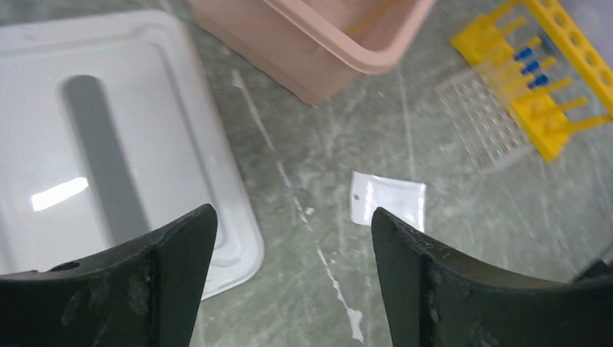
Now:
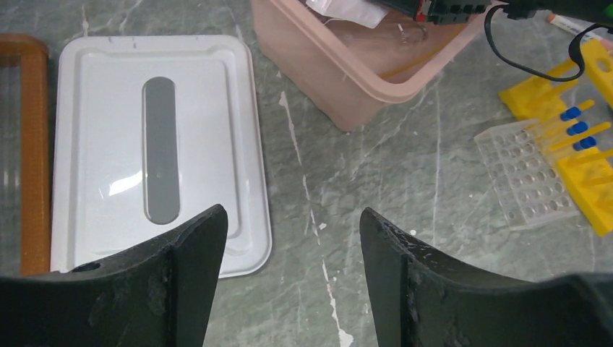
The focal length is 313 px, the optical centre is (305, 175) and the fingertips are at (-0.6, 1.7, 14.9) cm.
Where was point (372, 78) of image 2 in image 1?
[350, 46]
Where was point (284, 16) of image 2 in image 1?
out of view
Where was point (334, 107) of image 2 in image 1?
[298, 80]
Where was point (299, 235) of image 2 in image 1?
[288, 226]
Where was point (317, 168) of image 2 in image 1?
[291, 150]
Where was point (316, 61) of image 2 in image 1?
[275, 30]
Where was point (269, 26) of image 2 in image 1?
out of view
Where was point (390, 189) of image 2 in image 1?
[368, 157]
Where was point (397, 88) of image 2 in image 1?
[378, 56]
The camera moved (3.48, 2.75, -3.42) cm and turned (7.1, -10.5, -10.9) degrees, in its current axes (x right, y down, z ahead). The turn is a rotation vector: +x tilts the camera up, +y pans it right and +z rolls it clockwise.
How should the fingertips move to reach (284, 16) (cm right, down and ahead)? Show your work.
Match in image 1: out of view, so can't triangulate
Depth ~ 28.5 cm
Right of the camera = (x - centre x) * depth / focal length = (284 - 305) * 28.5 / 313 = -1.9 cm
Down from the camera = (y - centre y) * depth / focal length = (16 - 175) * 28.5 / 313 = -14.5 cm
Offset = (right, down, depth) - fingertips = (-1.9, -14.5, 28.5) - (-0.6, 1.7, 14.9) = (-1.3, -16.2, 13.6) cm
Between the fingers? no
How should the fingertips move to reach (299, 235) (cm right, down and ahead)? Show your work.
Match in image 1: (288, 226)
Lens distortion: small
With the camera's turn undone = (288, 226) rotated by (-7.1, 10.5, 10.9) degrees = (332, 268)
Shift in x = 332 - 299 = 33 px
Pixels from centre = 332 - 305 = 27 px
Depth = (focal length * move right - pixels from centre * move ahead) / shift = (313 * 3.48 - 27 * (-3.42)) / 33 = (1089.24 - (-92.34)) / 33 = 1181.58 / 33 = 35.8 cm
Right of the camera = (x - centre x) * depth / focal length = (299 - 305) * 35.8 / 313 = -0.7 cm
Down from the camera = (y - centre y) * depth / focal length = (235 - 175) * 35.8 / 313 = 6.9 cm
Offset = (right, down, depth) - fingertips = (-0.7, 6.9, 35.8) - (-0.6, 1.7, 14.9) = (-0.1, 5.2, 20.9) cm
Between the fingers? no
